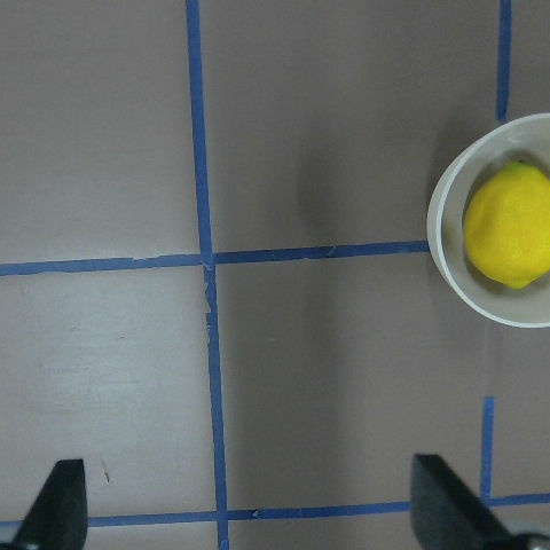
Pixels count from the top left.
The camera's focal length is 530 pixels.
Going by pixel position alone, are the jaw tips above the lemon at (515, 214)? No.
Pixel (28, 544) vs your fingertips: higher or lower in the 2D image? Lower.
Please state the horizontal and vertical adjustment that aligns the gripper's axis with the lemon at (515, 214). Right 21.3 centimeters, up 7.8 centimeters.
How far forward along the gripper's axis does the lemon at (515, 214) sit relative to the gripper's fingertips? Around 23.1 centimeters.
